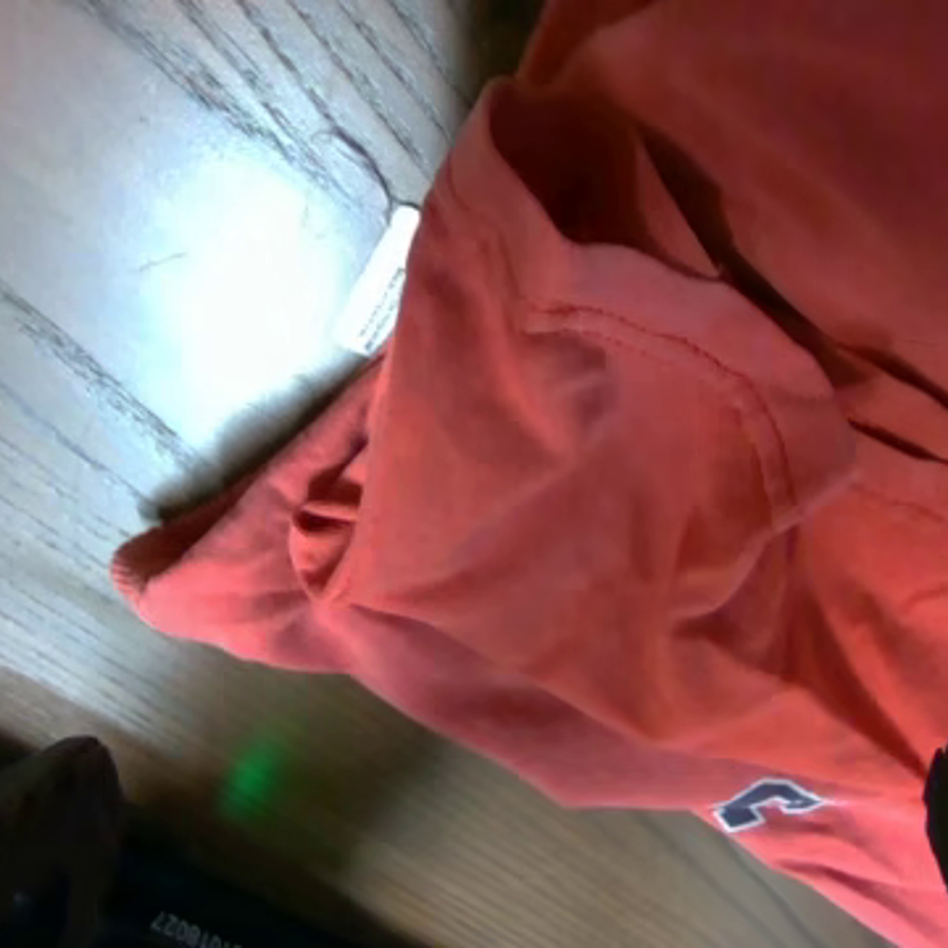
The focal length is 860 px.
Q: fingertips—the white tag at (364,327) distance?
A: 4.0 inches
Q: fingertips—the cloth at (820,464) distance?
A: 3.7 inches
